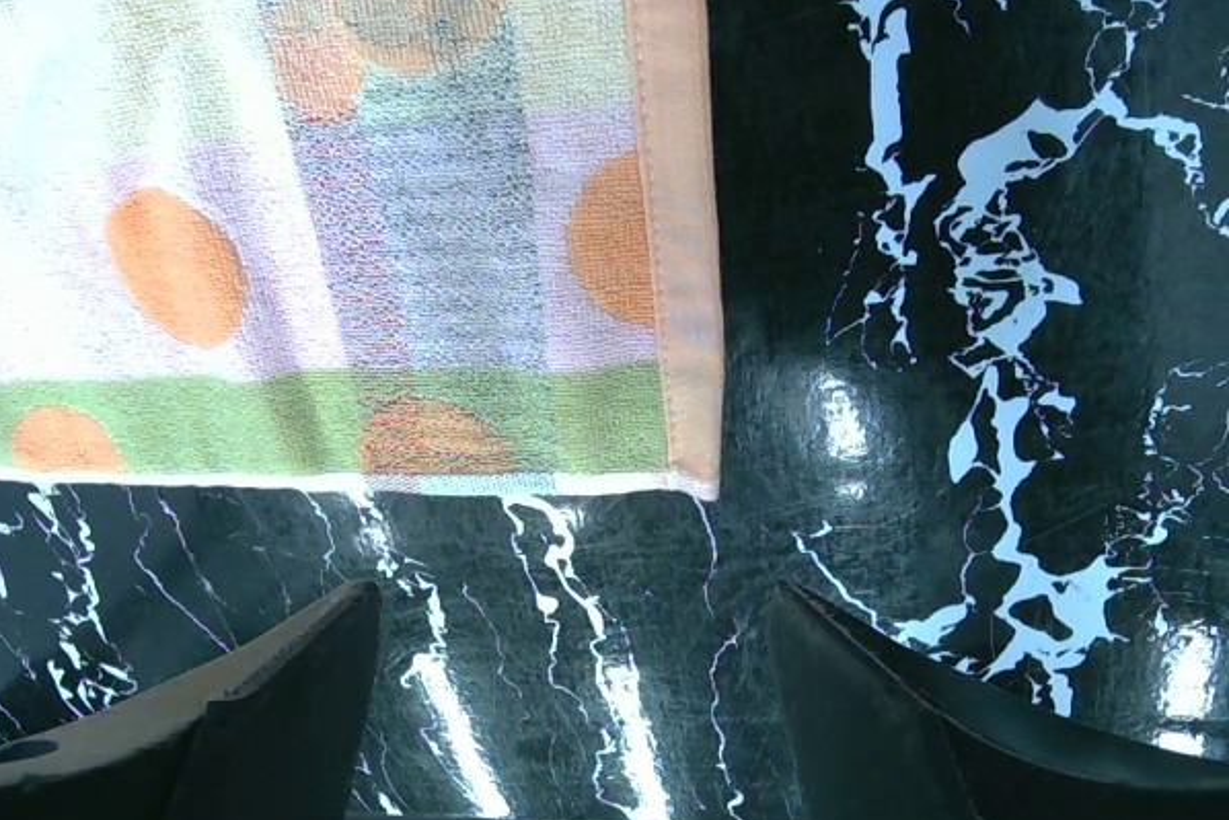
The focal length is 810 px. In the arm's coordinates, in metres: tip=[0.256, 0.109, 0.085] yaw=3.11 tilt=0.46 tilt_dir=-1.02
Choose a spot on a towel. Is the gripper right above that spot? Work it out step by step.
Towel: at (313, 241)
Where the gripper would land: (646, 440)
Offset right in the image ≈ -0.089 m
Offset up in the image ≈ 0.048 m
Image right, in the arm's axes = (cos(yaw), sin(yaw)) = (cos(3.11), sin(3.11)) = (-1.000, 0.032)
Image up, in the arm's axes = (-sin(yaw), cos(yaw)) = (-0.032, -1.000)
Move = offset right · image right + offset up · image up = -0.089 · (-1.000, 0.032) + 0.048 · (-0.032, -1.000) = (0.087, -0.051) m
Goal = tip + move = (0.256, 0.109) + (0.087, -0.051) = (0.343, 0.058) m
Distance to move = √(0.087² + (-0.051)²) = 0.101 m
Lined up (within 0.02 m)? 0.101 ≥ 0.02, so no
